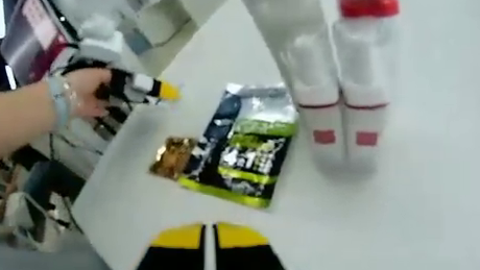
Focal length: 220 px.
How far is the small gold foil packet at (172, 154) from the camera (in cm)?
30.7
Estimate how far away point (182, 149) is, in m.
0.286
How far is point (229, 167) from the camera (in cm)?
22.5
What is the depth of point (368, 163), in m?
0.131
